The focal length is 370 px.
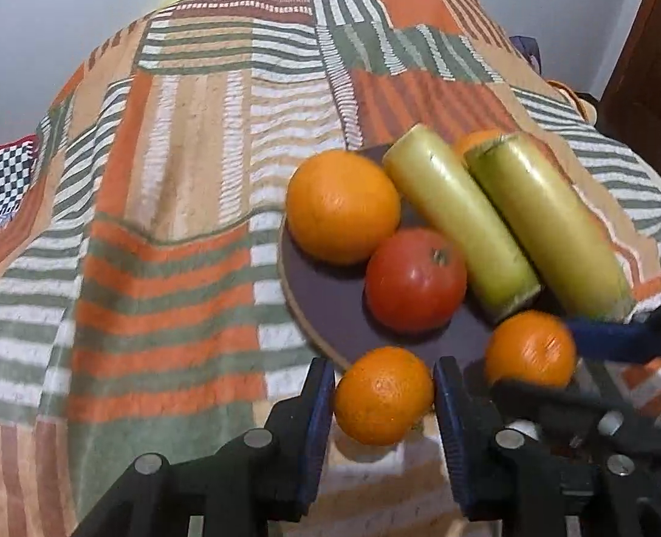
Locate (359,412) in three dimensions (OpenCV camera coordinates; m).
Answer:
(0.008, 0.041, 0.102)

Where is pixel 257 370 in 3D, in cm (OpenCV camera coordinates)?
(-3.6, 4.8, 17.3)

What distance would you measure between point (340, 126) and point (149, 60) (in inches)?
8.53

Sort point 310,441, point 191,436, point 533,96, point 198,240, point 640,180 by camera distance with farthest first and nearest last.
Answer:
1. point 533,96
2. point 640,180
3. point 198,240
4. point 191,436
5. point 310,441

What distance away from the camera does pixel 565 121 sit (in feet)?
1.184

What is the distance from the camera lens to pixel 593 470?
0.057 metres

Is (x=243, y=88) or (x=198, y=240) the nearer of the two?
(x=198, y=240)

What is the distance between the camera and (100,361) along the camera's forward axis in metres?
0.169

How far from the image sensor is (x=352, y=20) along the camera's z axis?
1.313 feet

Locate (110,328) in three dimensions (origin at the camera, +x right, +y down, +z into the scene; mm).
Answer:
(-123, 32, 180)

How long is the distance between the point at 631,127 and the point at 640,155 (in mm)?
172

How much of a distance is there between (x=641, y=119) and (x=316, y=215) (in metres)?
2.192

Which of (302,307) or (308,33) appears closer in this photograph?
(302,307)

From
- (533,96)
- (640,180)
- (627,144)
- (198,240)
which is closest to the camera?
(198,240)

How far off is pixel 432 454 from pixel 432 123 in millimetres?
268

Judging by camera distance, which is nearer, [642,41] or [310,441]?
[310,441]

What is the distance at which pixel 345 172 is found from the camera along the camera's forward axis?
7.29 inches

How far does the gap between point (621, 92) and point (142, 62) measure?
2.260m

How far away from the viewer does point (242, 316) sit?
18.7 centimetres

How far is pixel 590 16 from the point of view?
1226 millimetres

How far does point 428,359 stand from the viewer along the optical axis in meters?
0.176

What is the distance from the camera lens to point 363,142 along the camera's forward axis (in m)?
0.281

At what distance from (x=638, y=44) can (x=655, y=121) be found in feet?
1.470
